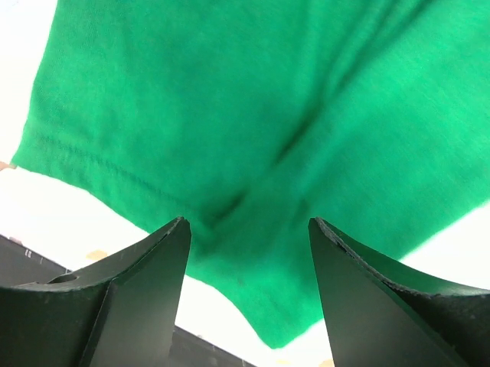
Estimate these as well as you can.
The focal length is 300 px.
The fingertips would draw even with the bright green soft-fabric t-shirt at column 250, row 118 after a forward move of four centimetres.
